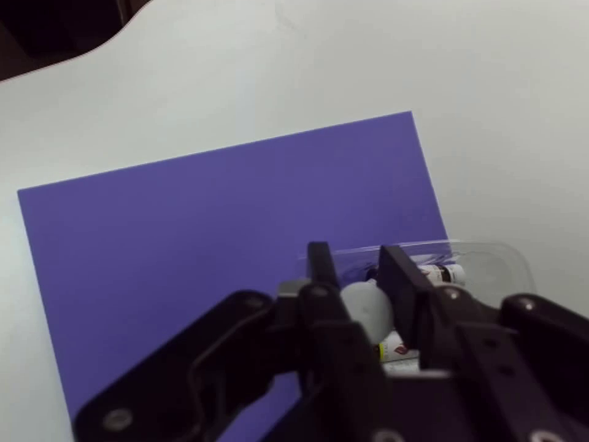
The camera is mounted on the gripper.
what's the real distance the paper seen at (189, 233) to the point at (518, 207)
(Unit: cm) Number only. 30.0
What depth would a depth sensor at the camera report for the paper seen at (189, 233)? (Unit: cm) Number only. 35.0
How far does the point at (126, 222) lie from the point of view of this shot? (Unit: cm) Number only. 33.9
